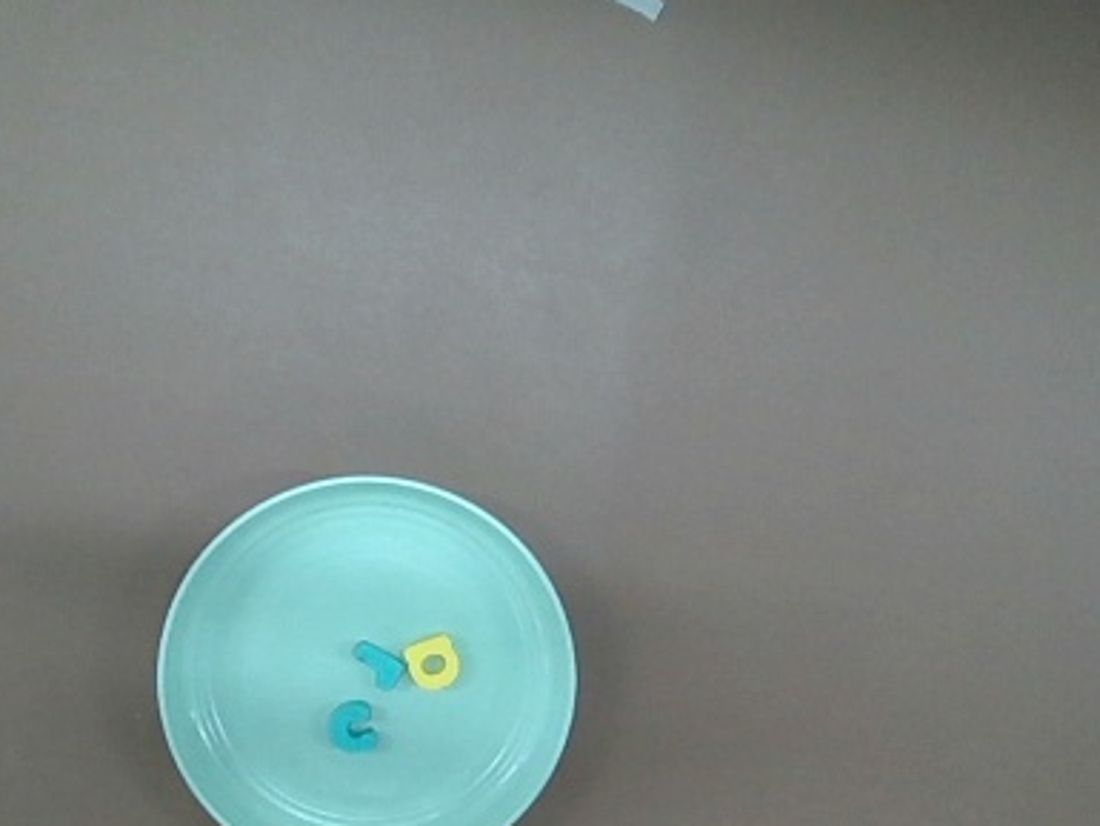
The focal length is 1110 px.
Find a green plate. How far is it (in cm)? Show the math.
Pixel: (344, 564)
Edge pixels: (158, 678), (575, 678)
Span in the image = 575 - 158 = 417 px
Actual span ≈ 19.7 cm
Depth = focal length × actual span / span in the image = 1110 × 19.7 / 417 = 52.4 cm
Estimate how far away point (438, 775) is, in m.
0.550
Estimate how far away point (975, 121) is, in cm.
52.2
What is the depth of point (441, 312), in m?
0.524
